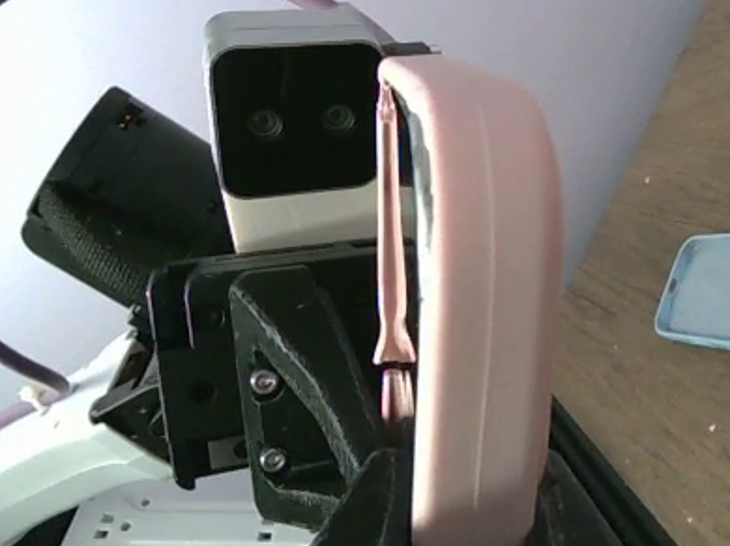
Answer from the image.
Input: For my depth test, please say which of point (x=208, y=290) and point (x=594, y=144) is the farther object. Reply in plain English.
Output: Of point (x=208, y=290) and point (x=594, y=144), the more remote from the camera is point (x=594, y=144).
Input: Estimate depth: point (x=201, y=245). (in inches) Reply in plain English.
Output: In this image, the depth of point (x=201, y=245) is roughly 10.4 inches.
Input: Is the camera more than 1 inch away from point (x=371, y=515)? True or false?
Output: true
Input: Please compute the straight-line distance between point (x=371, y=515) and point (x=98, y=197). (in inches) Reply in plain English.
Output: Measured point to point, point (x=371, y=515) and point (x=98, y=197) are 8.1 inches apart.
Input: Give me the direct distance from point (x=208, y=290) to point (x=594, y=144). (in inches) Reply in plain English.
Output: As the crow flies, point (x=208, y=290) to point (x=594, y=144) is 24.0 inches.
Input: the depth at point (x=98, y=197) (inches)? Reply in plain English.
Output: The distance between the camera and point (x=98, y=197) comes out to 10.0 inches.
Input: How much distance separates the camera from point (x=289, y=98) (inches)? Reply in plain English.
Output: From the lens, point (x=289, y=98) is about 7.0 inches away.
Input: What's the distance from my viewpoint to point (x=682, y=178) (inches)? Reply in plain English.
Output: Along the camera's viewing axis, point (x=682, y=178) is 21.9 inches out.
